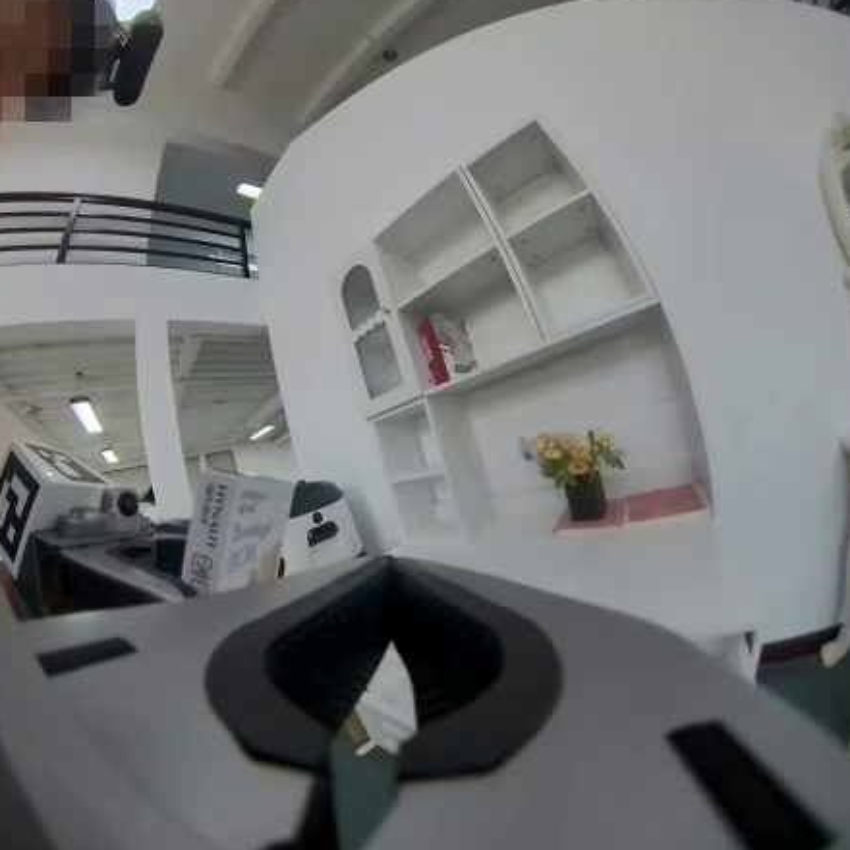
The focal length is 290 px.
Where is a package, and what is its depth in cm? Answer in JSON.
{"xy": [445, 344], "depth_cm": 95.3}
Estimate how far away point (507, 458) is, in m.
1.04
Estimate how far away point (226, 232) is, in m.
2.23
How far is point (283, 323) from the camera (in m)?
1.97
